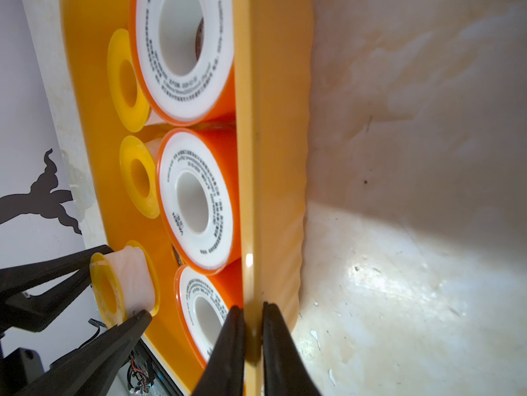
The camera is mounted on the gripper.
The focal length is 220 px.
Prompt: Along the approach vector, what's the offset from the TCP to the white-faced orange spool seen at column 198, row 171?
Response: around 38 mm

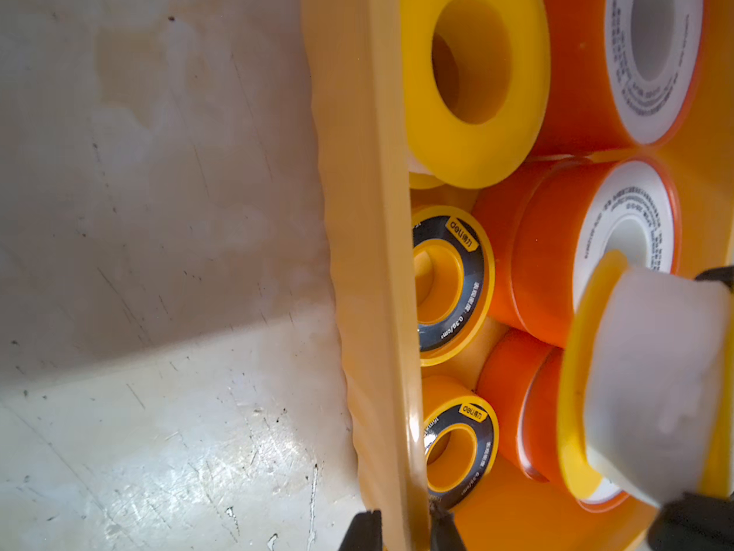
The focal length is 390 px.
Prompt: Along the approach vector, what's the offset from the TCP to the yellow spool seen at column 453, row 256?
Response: around 71 mm

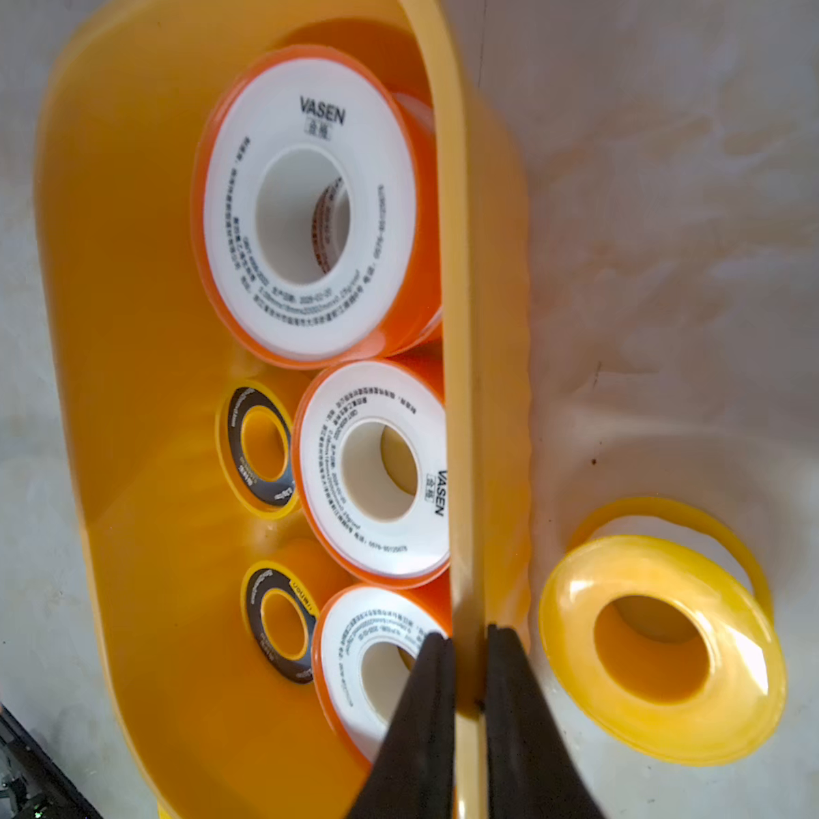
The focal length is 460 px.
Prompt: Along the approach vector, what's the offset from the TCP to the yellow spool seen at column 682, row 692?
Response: around 12 mm

